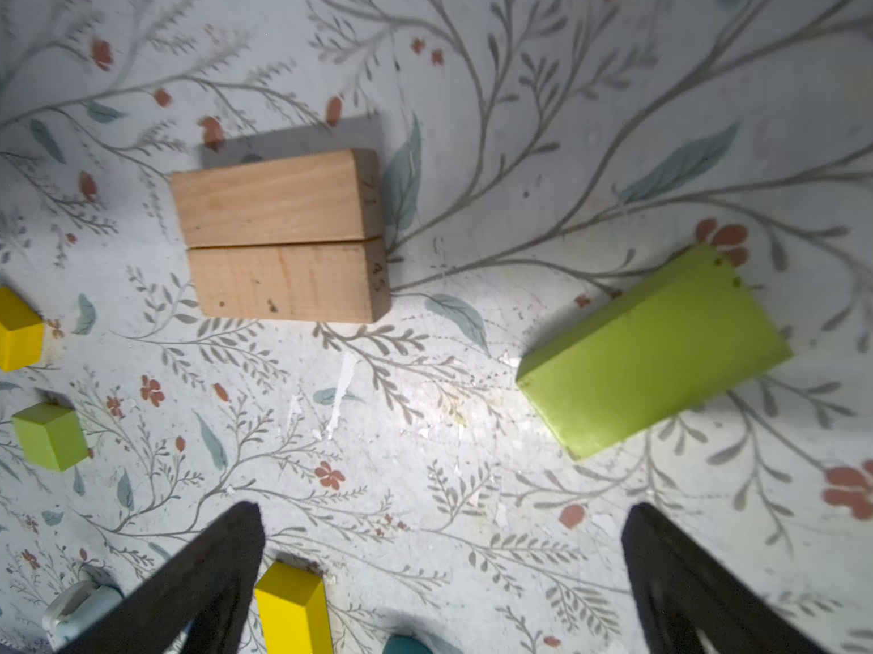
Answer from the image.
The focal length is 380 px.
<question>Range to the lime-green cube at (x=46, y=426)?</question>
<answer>20.9 centimetres</answer>
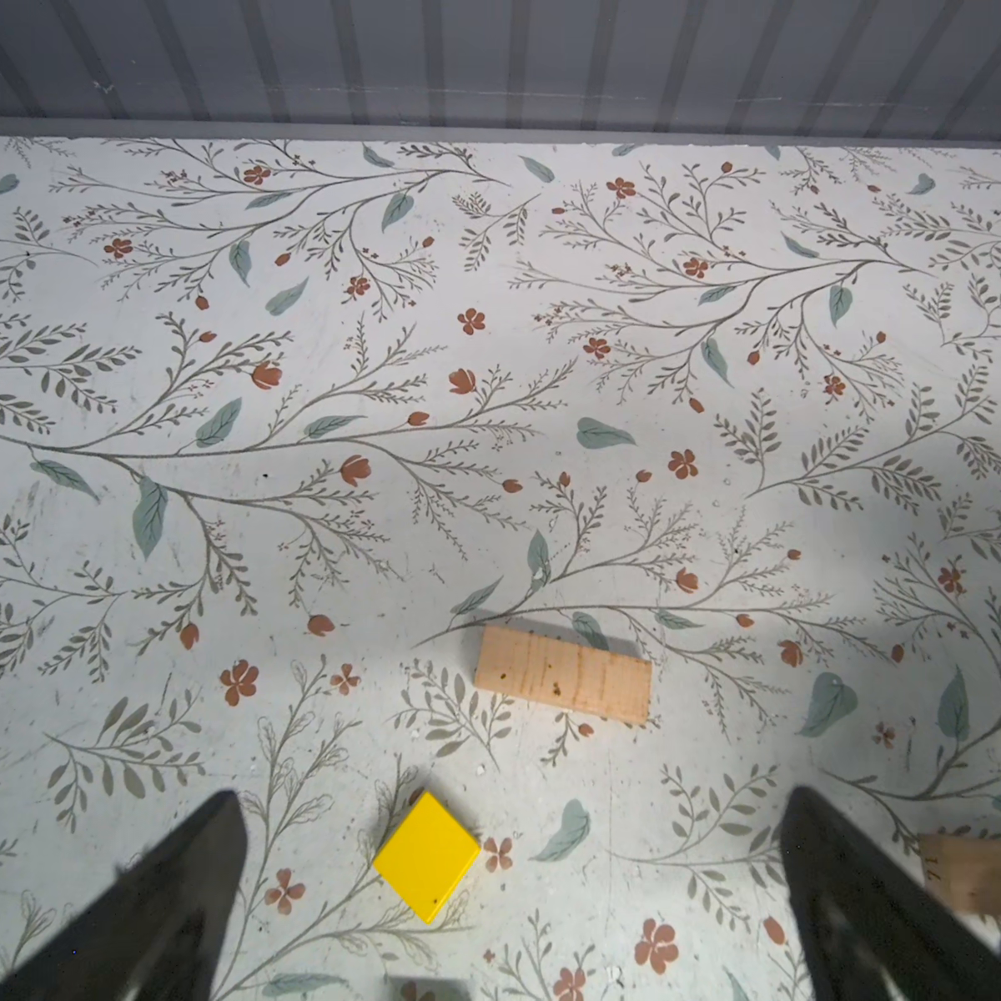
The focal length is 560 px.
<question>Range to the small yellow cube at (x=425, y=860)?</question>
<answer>21.3 centimetres</answer>
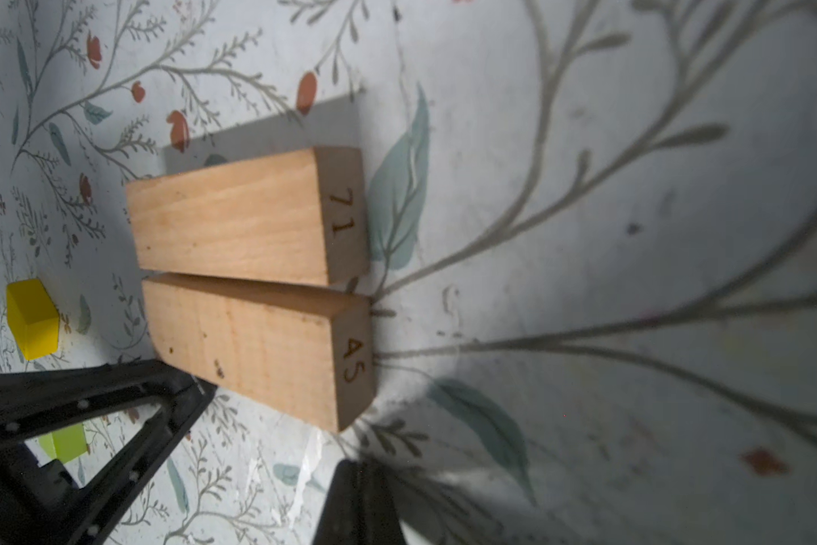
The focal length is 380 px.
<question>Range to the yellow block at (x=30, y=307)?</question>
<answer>20.8 centimetres</answer>
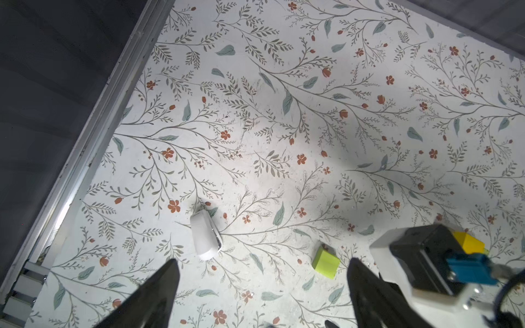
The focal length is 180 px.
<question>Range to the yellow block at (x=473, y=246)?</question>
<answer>26.3 centimetres</answer>
